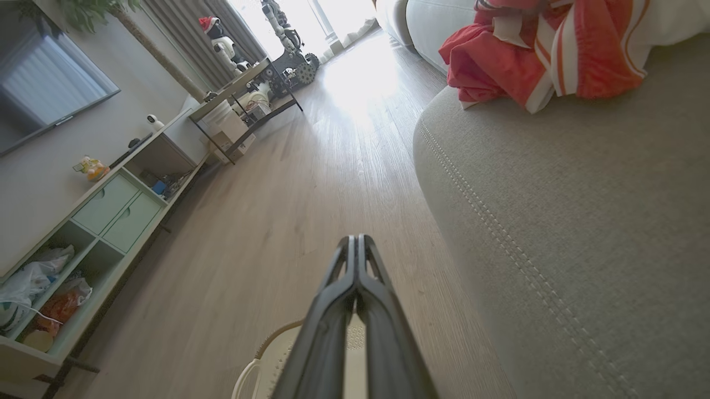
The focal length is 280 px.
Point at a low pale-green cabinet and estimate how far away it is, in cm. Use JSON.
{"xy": [99, 221], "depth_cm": 138.5}
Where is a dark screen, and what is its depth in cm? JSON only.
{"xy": [44, 93], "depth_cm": 170.1}
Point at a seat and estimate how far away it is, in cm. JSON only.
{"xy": [583, 221], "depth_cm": 18.3}
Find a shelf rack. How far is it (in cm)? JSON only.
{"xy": [249, 111], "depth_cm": 275.9}
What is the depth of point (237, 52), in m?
3.360
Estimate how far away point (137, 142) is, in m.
2.042
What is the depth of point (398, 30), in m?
1.660
